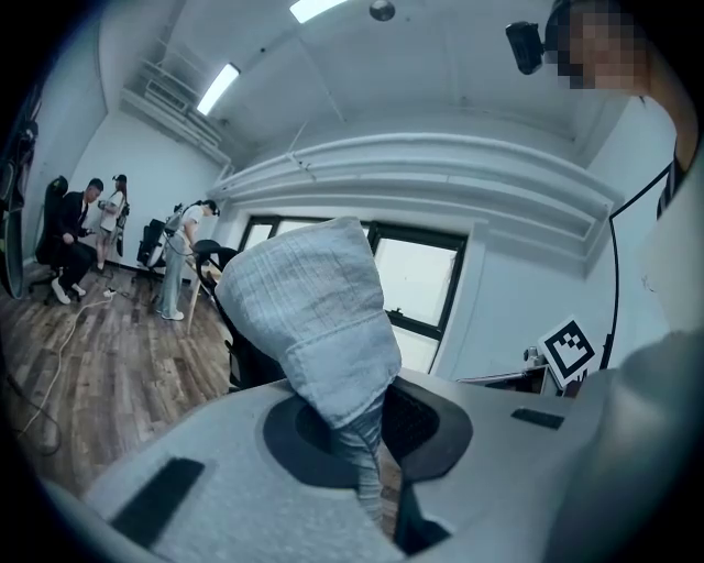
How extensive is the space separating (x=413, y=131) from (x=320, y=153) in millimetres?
1037

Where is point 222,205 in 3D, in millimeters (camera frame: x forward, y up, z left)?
(2723, 1575, 2785)

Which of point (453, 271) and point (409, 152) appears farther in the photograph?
point (453, 271)

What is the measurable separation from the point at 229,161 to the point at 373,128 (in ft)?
10.15

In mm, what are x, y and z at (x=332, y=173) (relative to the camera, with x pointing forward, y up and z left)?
(1400, 1017, 228)

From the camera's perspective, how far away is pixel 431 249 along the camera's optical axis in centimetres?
147.9

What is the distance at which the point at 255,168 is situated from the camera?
1.57m

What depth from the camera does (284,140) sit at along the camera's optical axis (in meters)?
2.29

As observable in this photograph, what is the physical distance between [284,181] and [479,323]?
7.906ft

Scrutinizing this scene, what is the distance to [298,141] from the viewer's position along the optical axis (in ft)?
6.87

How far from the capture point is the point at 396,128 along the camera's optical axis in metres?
1.42

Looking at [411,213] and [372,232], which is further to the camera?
[372,232]

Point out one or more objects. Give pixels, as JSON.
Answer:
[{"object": "clothing", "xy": [312, 320]}]

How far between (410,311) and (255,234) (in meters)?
2.95

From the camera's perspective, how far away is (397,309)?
59.67 inches

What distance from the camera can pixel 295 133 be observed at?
7.234ft

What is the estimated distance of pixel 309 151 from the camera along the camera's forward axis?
1181 millimetres

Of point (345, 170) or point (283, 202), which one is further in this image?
point (283, 202)
